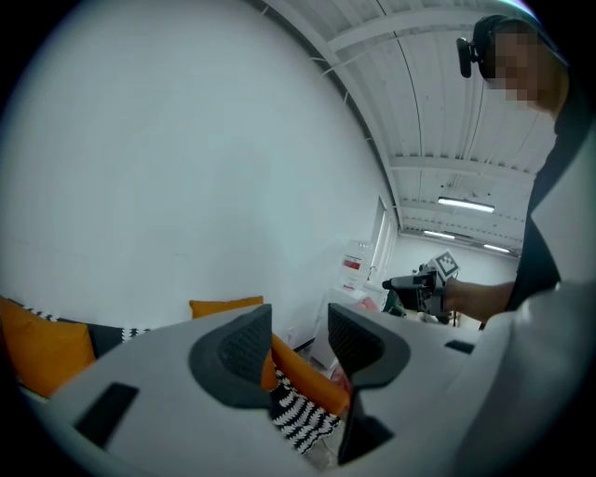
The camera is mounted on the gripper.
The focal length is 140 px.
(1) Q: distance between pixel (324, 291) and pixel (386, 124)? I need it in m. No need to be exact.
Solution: The distance is about 2.1 m.
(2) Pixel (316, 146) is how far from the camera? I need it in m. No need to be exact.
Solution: Estimated at 0.9 m.
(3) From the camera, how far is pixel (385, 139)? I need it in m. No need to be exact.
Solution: 1.6 m from the camera.
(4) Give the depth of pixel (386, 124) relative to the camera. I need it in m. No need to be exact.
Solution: Somewhere near 1.3 m.
